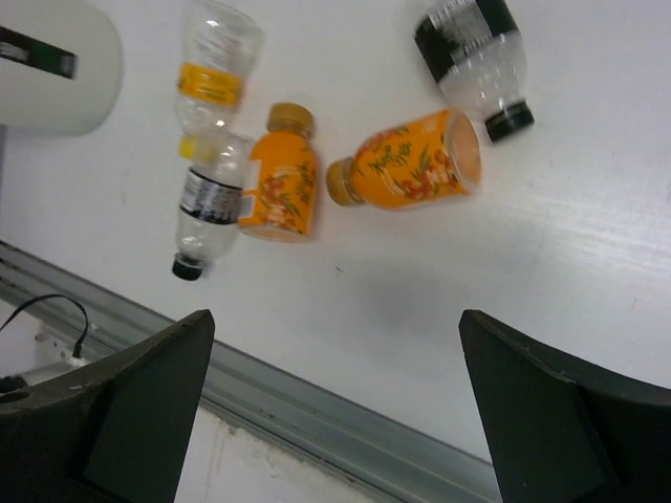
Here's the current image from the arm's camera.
- If you push the orange bottle @ (280,183) sideways from its left side, as seen from the camera, does it move toward the gripper or away from the gripper?
- toward the gripper
- Counting items across the picture from one side, which side, right or left, should you count from for the black cap @ (516,117) to be counted before the orange bottle @ (280,183)?
- right
